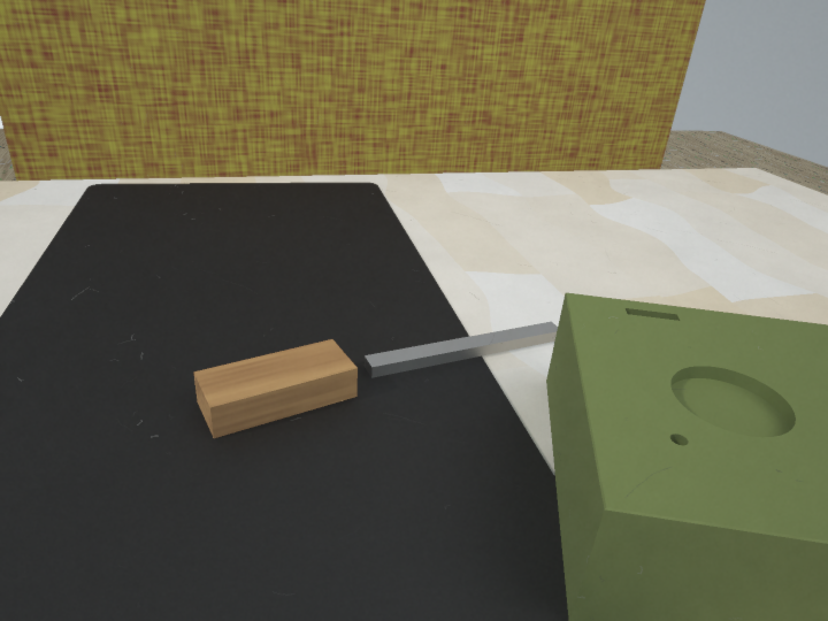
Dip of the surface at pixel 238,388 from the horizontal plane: 0 degrees
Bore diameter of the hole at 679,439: 0.005m
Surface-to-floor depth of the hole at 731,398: 0.006m
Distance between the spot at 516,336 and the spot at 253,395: 0.143m
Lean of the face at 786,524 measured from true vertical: 90 degrees
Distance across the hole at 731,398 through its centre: 0.040m
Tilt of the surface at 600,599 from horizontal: 90 degrees
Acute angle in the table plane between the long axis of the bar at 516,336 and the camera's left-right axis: 24 degrees
